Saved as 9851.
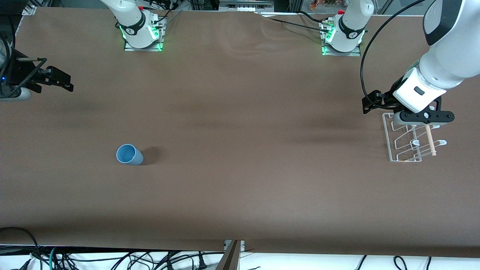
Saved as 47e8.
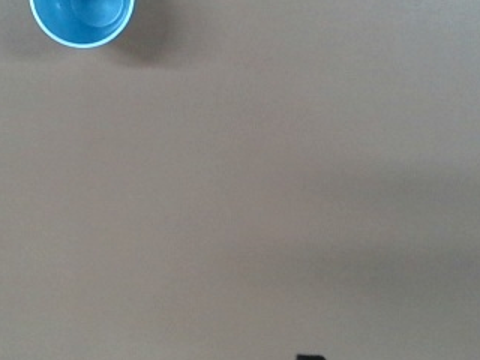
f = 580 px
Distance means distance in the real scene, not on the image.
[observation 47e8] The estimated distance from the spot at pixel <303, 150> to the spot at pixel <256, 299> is 163 mm.
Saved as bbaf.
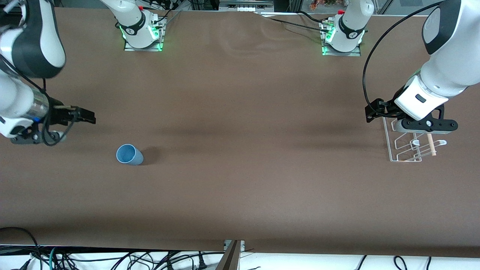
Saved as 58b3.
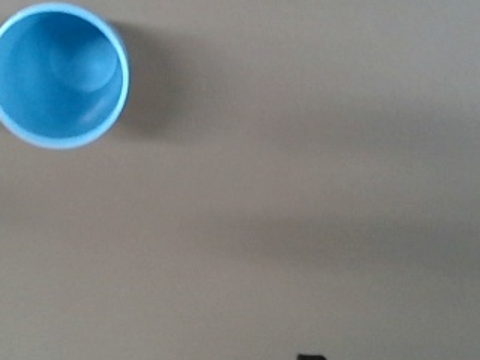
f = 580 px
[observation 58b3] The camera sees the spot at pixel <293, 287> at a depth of 476 mm.
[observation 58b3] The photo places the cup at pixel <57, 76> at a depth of 408 mm.
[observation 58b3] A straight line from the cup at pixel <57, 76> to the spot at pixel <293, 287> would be 246 mm long.
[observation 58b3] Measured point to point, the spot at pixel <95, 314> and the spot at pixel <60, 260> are 55 mm apart.
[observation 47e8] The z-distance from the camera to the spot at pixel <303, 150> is 577 mm.
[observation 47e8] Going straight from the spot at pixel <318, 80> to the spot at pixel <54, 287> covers 338 mm.
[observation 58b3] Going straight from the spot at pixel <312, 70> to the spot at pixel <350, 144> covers 64 mm.
